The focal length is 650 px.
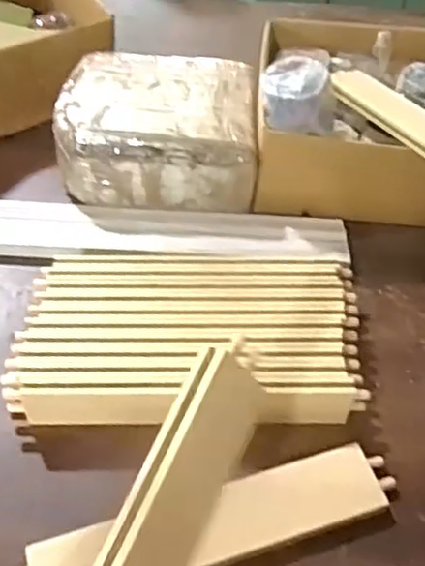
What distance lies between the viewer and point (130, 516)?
0.323 meters

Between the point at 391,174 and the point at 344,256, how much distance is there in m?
0.105

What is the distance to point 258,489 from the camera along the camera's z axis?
55.8 centimetres

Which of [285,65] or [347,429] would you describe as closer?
[347,429]

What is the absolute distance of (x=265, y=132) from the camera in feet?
2.260

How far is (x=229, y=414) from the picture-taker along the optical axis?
36.3 cm

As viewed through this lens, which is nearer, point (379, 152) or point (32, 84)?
point (379, 152)

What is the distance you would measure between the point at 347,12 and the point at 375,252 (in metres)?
0.522

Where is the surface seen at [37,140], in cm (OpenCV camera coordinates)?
(-23.8, -19.3, 85.8)

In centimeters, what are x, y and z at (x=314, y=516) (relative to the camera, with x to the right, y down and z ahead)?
(8.2, 18.7, 55.0)

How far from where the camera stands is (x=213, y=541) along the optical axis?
1.766ft

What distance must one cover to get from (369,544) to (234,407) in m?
0.258

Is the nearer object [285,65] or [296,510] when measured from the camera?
[296,510]

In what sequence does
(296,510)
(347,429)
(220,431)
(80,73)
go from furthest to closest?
(80,73)
(347,429)
(296,510)
(220,431)

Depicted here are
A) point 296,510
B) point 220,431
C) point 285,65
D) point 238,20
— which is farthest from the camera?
point 238,20

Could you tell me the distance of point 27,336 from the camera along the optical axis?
591 mm

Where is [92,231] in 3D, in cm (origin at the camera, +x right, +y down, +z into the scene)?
(-13.6, -5.9, 73.0)

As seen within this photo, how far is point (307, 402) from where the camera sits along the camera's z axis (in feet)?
1.926

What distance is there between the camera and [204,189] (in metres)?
0.723

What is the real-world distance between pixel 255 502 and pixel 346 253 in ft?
0.932

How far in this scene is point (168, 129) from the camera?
705 mm

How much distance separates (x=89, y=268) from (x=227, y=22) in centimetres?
63.5

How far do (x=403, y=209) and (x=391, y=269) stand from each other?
0.228ft
